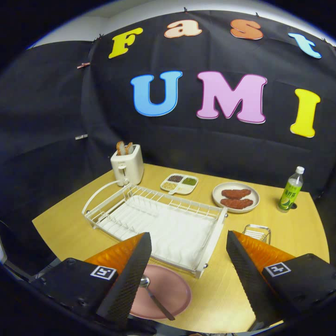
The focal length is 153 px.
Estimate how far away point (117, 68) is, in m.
0.641
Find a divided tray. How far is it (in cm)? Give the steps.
Position in the image: (179, 183)
Edges: (161, 183), (196, 184)
Size in the image = √((196 − 161)² + (184 − 183)²) = 35 px
Physical size ≈ 16.3 cm
Depth = focal length × physical size / size in the image = 153 × 16.3 / 35 = 71.3 cm
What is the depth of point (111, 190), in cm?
63.4
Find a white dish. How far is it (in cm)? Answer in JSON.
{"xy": [219, 201], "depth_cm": 58.4}
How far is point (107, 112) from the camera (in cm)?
82.3
